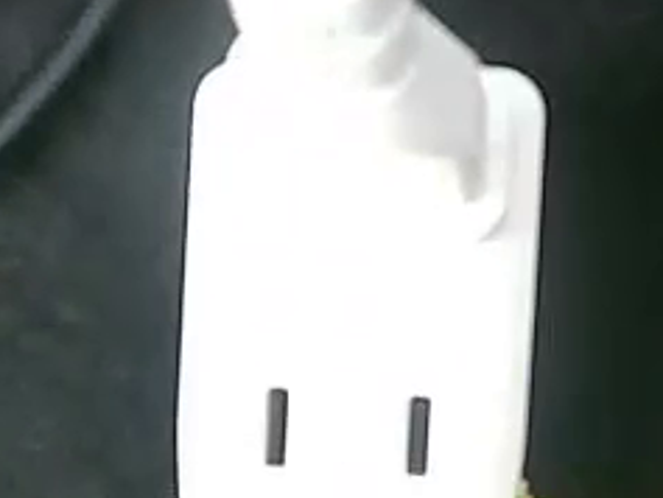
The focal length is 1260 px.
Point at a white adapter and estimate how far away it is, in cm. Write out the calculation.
Location: (409, 261)
Edge pixels: (186, 288), (533, 305)
Span in pixels = √((533 − 186)² + (305 − 288)²) = 347 px
True span ≈ 3.2 cm
Depth = focal length × true span ÷ span in pixels = 1260 × 3.2 ÷ 347 = 11.6 cm
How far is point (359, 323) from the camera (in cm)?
11.4
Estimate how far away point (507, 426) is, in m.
0.11
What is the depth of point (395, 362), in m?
0.11
